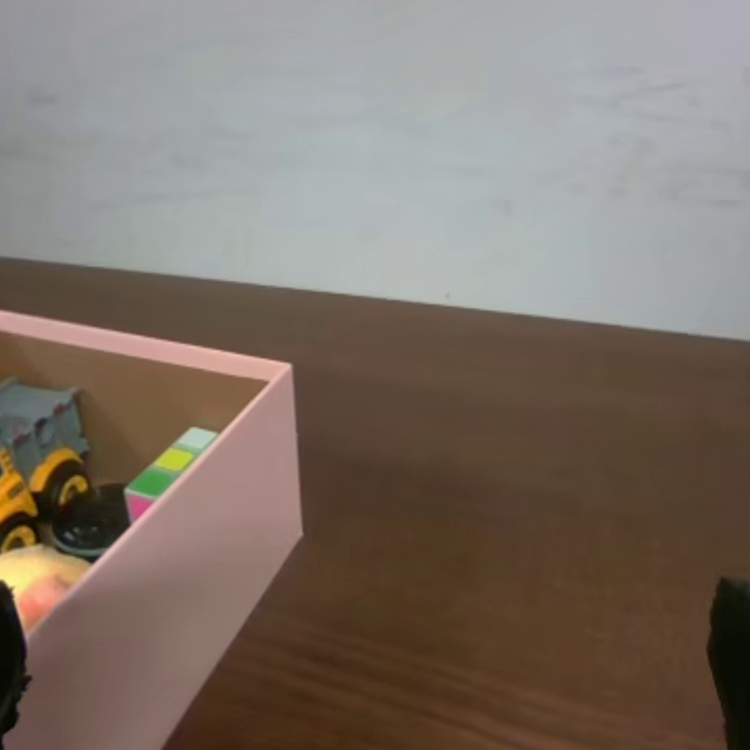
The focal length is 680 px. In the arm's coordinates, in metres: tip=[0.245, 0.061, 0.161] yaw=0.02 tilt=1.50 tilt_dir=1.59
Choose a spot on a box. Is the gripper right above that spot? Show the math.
Box: pixel (188, 563)
Going straight down, the gripper lands: below the picture
Error right in the picture ≈ -0.060 m
Error up in the picture ≈ 0.119 m
Picture right, in the arm's axes = (cos(yaw), sin(yaw)) = (cos(0.02), sin(0.02)) = (1.000, 0.020)
Picture up, in the arm's axes = (-sin(yaw), cos(yaw)) = (-0.020, 1.000)
Move = error right * picture right + error up * picture up = -0.060 * (1.000, 0.020) + 0.119 * (-0.020, 1.000) = (-0.062, 0.118) m
Goal = tip + move = (0.245, 0.061) + (-0.062, 0.118) = (0.183, 0.179) m
Length of the move = sqrt((-0.062)^2 + 0.118^2) = 0.133 m
Lined up (within 0.02 m)? 0.133 >= 0.02, so no
